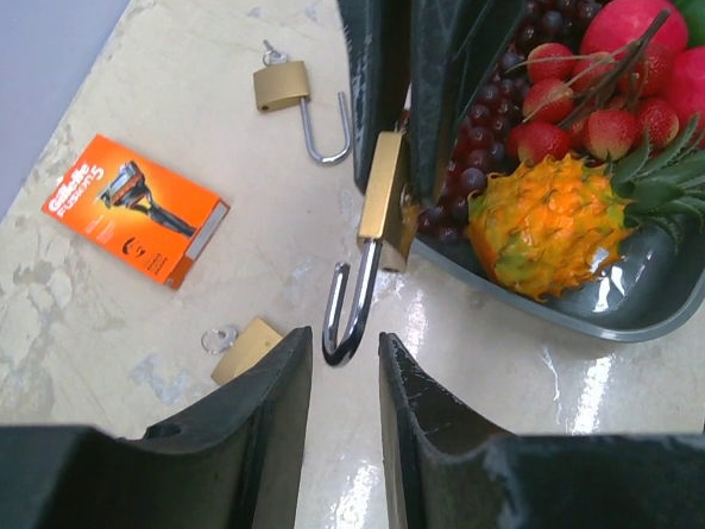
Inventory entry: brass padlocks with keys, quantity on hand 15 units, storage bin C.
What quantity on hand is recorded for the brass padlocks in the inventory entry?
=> The recorded quantity on hand is 15 units.
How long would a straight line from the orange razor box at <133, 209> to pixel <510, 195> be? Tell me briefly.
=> Around 0.358 m.
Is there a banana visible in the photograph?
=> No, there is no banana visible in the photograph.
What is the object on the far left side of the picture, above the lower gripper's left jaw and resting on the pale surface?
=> A boxed Gillette razor.
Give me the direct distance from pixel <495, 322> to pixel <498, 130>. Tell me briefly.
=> It comes to 0.164 m.
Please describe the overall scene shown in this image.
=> Dark gripper jaws are positioned over a pale, marbled surface, with a brass-coloured padlock held by the jaws at the top. Other padlocks and an orange package lie on the surface. A grey tray of colourful fruit occupies the upper right.
